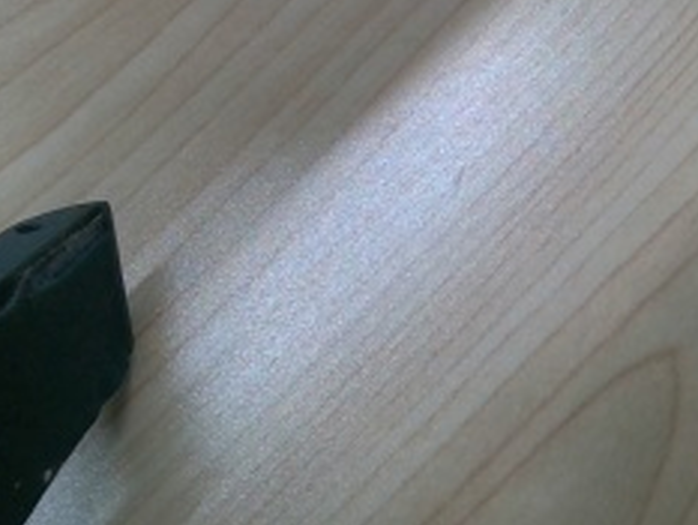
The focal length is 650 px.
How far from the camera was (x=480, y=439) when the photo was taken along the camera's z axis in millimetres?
93

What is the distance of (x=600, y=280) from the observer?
101 mm

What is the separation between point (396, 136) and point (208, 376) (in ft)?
0.163

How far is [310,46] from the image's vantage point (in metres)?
0.119

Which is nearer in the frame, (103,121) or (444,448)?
(444,448)

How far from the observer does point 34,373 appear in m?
0.070

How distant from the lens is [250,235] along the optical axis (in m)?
0.106

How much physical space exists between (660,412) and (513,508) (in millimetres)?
26

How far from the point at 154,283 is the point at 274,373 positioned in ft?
0.079

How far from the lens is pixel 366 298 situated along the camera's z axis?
0.333 feet

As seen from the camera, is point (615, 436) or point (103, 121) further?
point (103, 121)

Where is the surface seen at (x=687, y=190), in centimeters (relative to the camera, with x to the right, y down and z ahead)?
(5.7, -1.2, 10.5)

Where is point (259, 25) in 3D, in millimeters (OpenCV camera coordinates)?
(-16, -44, 121)

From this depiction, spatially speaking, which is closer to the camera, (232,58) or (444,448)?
(444,448)

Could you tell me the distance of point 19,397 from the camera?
6.8 cm

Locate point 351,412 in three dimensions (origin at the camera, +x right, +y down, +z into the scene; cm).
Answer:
(0.1, 2.2, 9.6)

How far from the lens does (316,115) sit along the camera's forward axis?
0.372 feet

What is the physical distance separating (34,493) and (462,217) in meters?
0.069

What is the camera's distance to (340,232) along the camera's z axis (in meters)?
0.106

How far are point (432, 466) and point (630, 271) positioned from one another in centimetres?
4.4
